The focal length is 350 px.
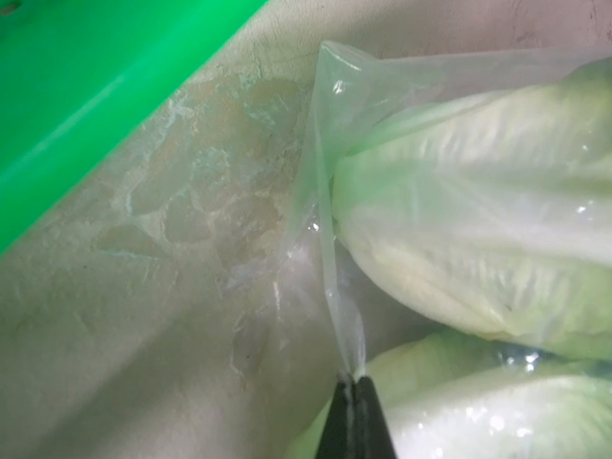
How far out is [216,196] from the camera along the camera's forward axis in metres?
0.14

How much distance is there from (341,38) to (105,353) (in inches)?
5.99

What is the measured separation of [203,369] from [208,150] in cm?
7.5

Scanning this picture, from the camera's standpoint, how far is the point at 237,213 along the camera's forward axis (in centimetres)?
14.3

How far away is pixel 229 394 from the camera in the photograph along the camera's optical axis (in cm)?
13.6

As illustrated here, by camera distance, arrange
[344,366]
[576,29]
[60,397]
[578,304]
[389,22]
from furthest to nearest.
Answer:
[576,29] > [389,22] > [344,366] > [60,397] > [578,304]

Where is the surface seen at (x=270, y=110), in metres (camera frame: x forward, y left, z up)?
(0.151, 0.014, 0.048)

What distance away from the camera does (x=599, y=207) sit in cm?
8.4

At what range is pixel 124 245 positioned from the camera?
0.13 metres

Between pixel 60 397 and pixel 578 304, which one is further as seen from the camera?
pixel 60 397

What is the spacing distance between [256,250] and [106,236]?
49mm

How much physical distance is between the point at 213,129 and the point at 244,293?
2.41 inches

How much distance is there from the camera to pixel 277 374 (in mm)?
141

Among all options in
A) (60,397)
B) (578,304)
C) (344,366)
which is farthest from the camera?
(344,366)

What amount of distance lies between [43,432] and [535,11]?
1.065 ft

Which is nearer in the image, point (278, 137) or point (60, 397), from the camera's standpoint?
point (60, 397)

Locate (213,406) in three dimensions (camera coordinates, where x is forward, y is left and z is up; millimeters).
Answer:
(135, 31, -57)

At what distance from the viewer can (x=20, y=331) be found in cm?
12.2

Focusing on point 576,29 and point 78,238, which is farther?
point 576,29

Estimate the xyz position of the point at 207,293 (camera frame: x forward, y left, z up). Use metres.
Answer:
(0.138, 0.035, -0.021)

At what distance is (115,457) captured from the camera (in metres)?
0.13

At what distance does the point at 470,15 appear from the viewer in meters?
0.19
